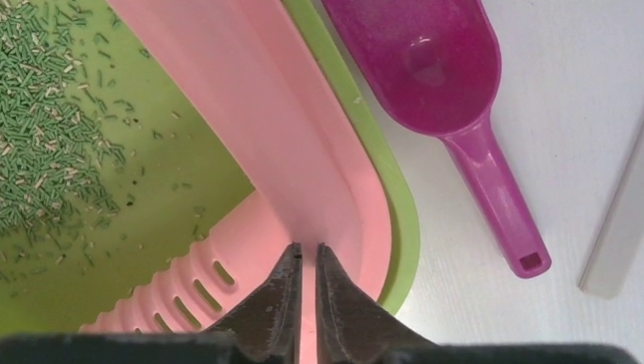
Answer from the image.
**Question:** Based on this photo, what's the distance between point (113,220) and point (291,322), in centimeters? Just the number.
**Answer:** 19.9

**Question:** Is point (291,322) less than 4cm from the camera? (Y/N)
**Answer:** N

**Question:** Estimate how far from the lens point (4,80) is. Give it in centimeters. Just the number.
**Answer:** 22.2

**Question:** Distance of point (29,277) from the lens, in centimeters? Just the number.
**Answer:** 25.5

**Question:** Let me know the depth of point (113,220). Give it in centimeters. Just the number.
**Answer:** 24.6

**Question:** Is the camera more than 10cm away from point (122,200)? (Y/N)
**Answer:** Y

